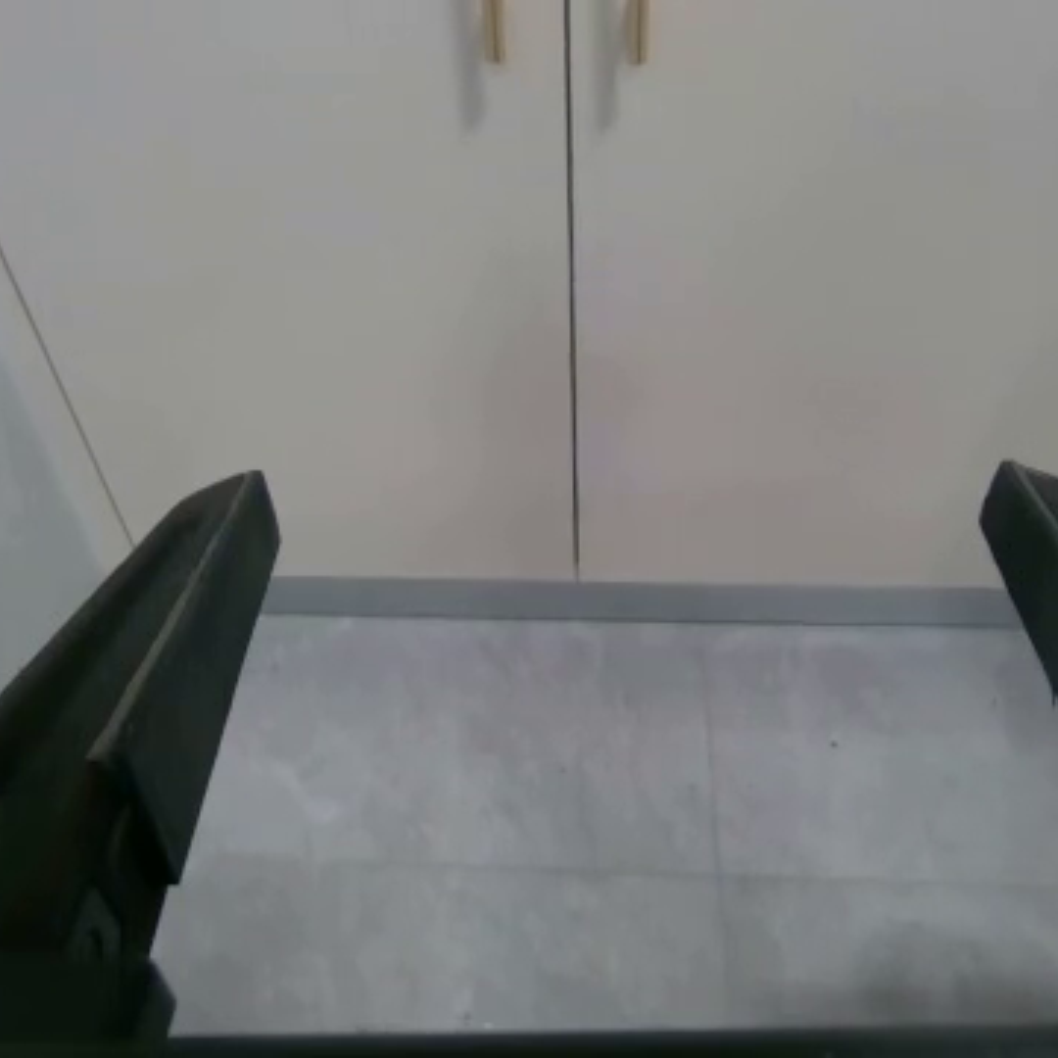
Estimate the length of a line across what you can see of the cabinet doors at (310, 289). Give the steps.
True size ≈ 40.4 cm
Edge pixels: (24, 289), (568, 289)
Size in the image = 568 − 24 = 544 px
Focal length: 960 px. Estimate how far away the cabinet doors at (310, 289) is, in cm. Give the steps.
Depth = focal length × true size / size in the image = 960 × 40.4 / 544 = 71.3 cm
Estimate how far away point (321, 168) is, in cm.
63.9
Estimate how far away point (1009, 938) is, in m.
0.794
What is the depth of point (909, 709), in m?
0.943
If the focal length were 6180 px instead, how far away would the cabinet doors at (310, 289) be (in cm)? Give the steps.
Depth = focal length × true size / size in the image = 6180 × 40.4 / 544 = 459.0 cm
